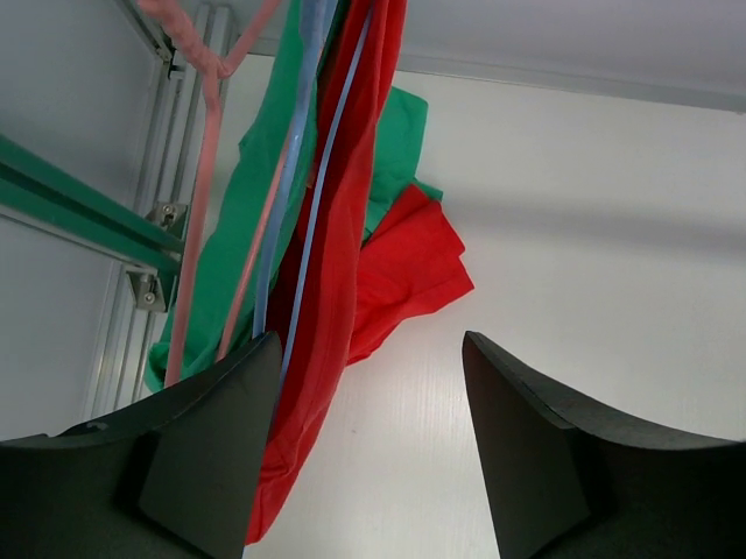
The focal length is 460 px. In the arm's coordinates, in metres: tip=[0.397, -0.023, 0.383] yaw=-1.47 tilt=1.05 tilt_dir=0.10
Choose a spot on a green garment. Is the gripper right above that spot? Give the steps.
Green garment: at (400, 133)
Spot straight below the gripper: (374, 355)
Error right in the image ≈ 0.031 m
Error up in the image ≈ 0.262 m
Image right, in the arm's axes = (cos(yaw), sin(yaw)) = (cos(-1.47), sin(-1.47)) = (0.101, -0.995)
Image up, in the arm's axes = (-sin(yaw), cos(yaw)) = (0.995, 0.101)
Move = error right × image right + error up × image up = 0.031 × (0.101, -0.995) + 0.262 × (0.995, 0.101) = (0.264, -0.004) m
New position = tip + move = (0.397, -0.023) + (0.264, -0.004) = (0.661, -0.027) m
Distance to move = √(0.264² + (-0.004)²) = 0.264 m
Lined up (within 0.02 m)? 0.264 ≥ 0.02, so no
